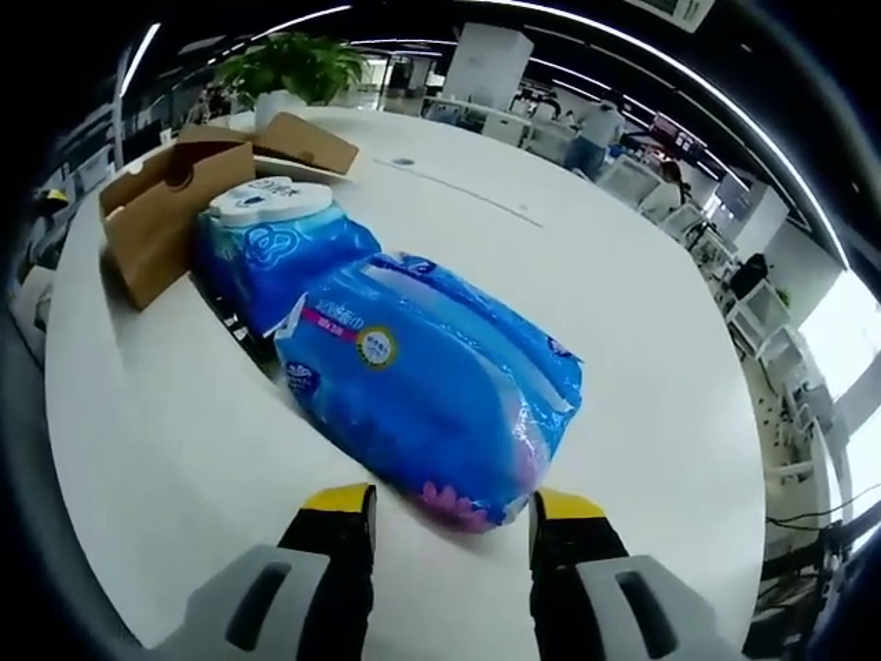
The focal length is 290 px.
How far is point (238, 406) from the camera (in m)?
0.127
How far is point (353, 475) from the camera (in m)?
0.126
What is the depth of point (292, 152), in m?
0.205
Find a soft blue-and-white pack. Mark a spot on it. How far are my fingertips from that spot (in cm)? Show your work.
Where the fingertips would meet: at (477, 471), depth ≈ 12.8 cm
Soft blue-and-white pack: at (438, 389), depth ≈ 10.9 cm
Ahead = object depth - fingertip depth = 10.9 - 12.8 = -1.9 cm
Right of the fingertips ≈ -1.7 cm
Down from the fingertips ≈ -4.2 cm
Distance = √(ahead² + right² + down²) = √((-1.9)² + (-1.7)² + (-4.2)²) = 4.9 cm
